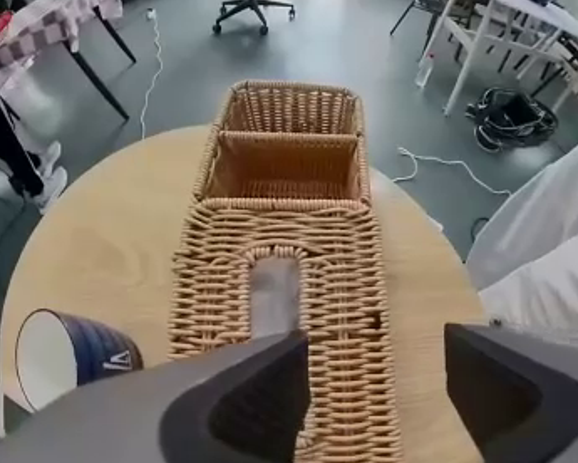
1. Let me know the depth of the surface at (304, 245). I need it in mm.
Approximately 163 mm.
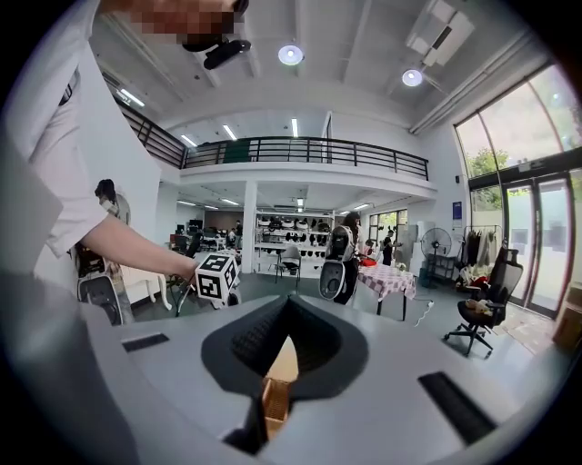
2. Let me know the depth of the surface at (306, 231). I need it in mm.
Approximately 3329 mm.
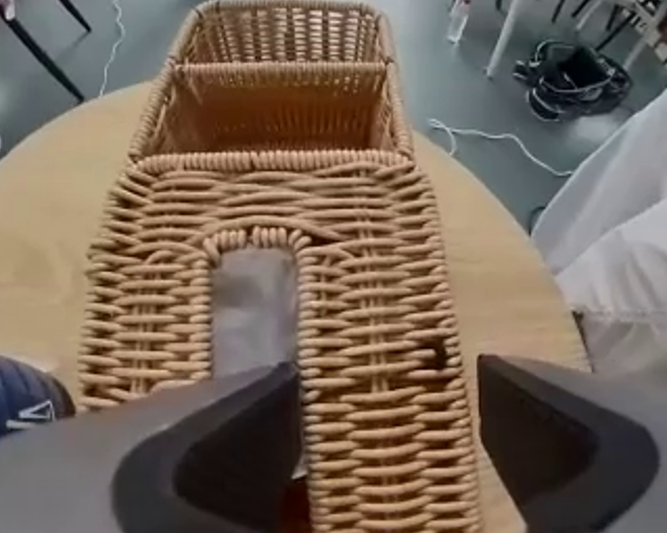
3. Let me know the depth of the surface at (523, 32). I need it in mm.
Approximately 1255 mm.
